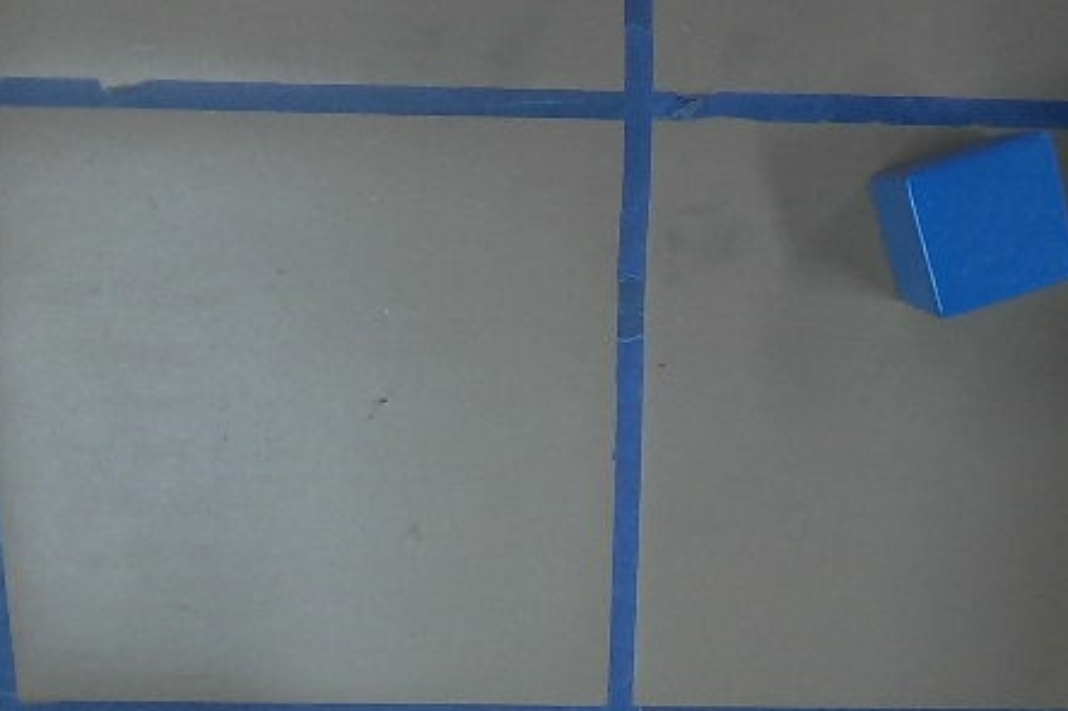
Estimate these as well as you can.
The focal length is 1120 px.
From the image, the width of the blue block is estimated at six centimetres.
